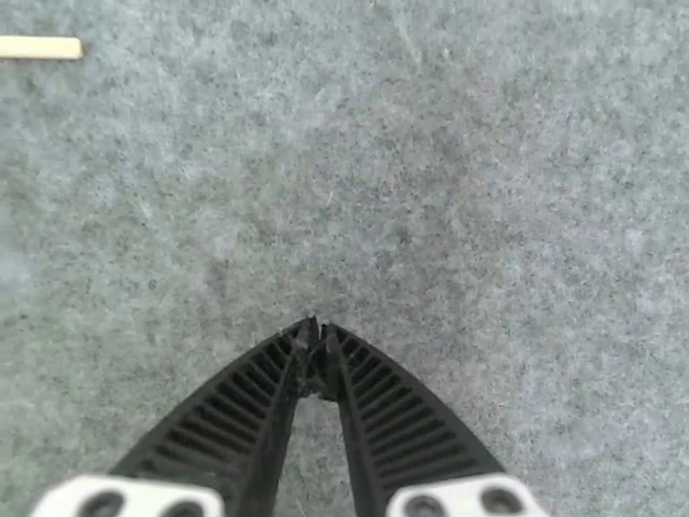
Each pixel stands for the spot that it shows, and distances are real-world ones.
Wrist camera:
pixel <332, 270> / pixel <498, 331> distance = 2.4 inches
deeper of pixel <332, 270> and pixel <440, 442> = pixel <332, 270>
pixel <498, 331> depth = 6.5 inches
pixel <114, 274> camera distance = 5.5 inches
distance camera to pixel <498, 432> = 6.3 inches
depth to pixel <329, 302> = 6.0 inches
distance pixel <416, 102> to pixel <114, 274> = 4.4 inches
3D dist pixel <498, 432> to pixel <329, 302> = 2.8 inches
